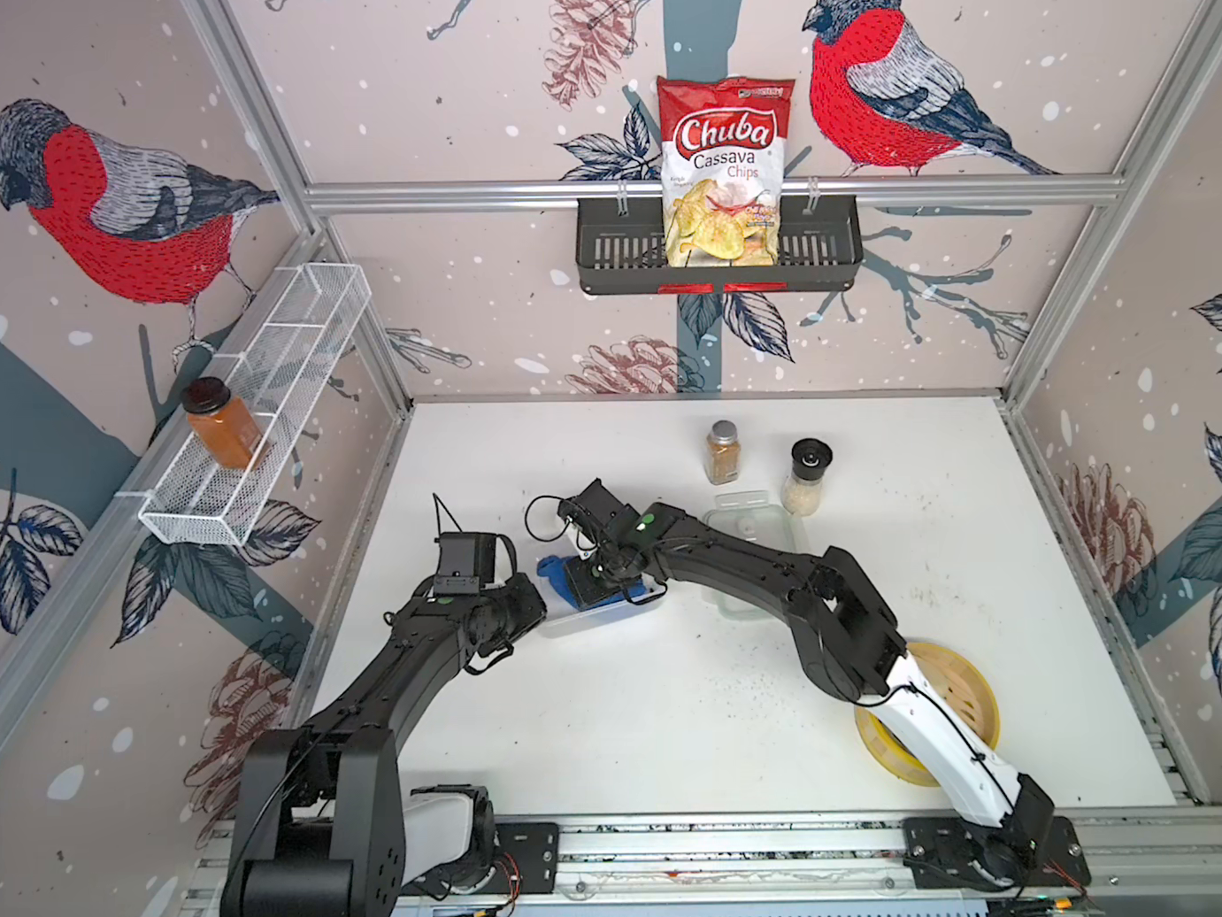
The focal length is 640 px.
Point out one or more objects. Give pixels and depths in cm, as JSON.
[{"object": "orange sauce bottle", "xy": [221, 426], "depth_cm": 67.2}, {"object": "brown spice jar", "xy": [723, 450], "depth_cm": 104.0}, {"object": "red cassava chips bag", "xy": [723, 141], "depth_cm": 86.5}, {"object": "white wire mesh shelf", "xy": [278, 360], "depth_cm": 85.3}, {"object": "black cap salt shaker", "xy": [810, 458], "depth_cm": 98.8}]
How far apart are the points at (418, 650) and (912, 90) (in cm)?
92.1
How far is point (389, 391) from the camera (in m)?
1.219
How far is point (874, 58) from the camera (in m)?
0.848
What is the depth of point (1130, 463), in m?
0.962
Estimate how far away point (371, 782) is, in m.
0.424
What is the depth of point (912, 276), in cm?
112.3
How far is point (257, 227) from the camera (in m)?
0.877
